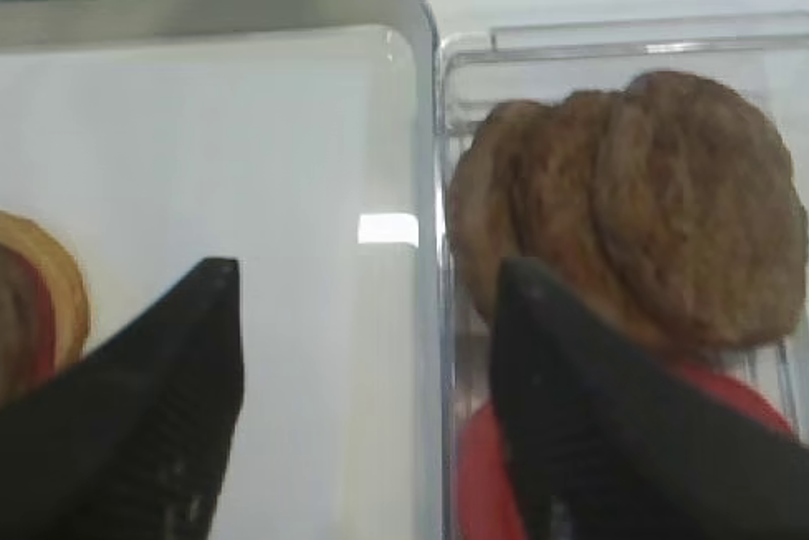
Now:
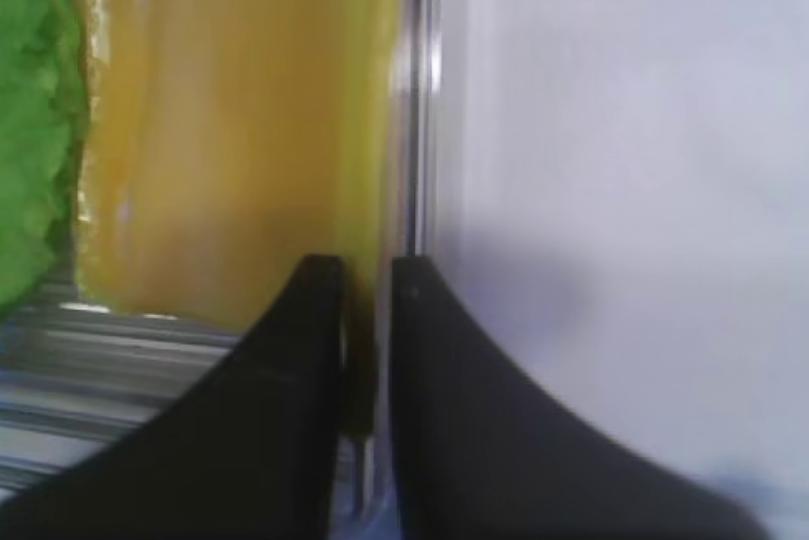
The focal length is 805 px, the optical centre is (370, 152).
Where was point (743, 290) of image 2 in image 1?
out of view
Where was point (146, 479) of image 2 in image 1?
on the gripper
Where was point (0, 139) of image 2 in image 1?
out of view
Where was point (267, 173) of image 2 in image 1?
out of view
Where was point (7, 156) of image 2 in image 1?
out of view
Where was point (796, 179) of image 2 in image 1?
out of view
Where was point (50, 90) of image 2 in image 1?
out of view
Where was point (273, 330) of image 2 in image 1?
on the gripper
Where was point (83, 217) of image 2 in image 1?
out of view
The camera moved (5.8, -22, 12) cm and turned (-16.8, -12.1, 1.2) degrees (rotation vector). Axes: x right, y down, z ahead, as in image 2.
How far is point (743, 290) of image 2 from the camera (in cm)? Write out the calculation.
In image 1: out of view, so can't triangulate
Depth ≈ 16.6 cm
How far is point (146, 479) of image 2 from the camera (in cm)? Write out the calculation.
In image 1: it moves with the camera, so can't triangulate
Depth ≈ 6.1 cm
